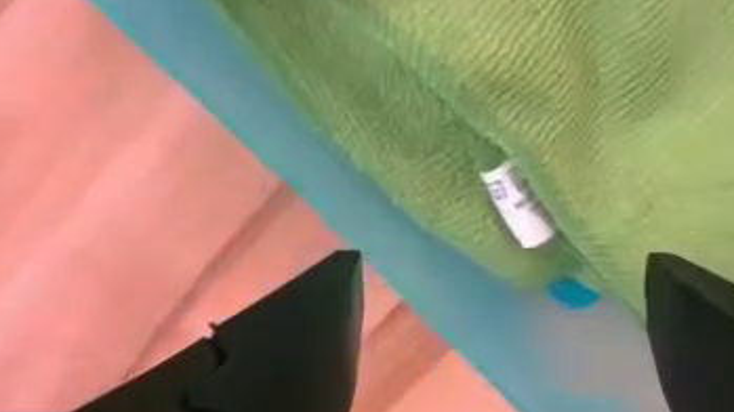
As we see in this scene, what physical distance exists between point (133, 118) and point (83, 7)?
30mm

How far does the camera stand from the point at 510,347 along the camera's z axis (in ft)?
0.684

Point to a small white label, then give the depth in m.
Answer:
(516,204), 0.144 m

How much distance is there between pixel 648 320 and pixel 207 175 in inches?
5.02

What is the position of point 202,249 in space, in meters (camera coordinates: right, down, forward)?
(-0.045, 0.012, 0.198)

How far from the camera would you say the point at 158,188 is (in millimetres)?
192

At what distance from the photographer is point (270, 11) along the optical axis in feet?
0.451

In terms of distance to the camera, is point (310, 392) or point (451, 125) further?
point (451, 125)

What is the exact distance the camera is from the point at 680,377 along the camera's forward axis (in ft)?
0.294

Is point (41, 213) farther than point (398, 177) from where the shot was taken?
Yes

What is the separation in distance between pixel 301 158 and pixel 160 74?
4.2 cm

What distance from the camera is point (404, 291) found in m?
0.202

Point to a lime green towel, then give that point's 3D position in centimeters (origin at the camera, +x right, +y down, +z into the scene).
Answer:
[606,53], at (5.1, -3.3, 13.9)

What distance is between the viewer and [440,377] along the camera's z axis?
0.211 metres

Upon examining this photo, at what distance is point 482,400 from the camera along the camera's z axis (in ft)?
0.700

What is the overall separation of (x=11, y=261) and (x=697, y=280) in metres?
0.179

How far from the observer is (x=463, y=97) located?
131mm

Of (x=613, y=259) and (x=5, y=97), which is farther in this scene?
(x=5, y=97)

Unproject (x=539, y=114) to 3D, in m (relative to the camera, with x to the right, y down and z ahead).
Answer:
(0.036, -0.019, 0.137)
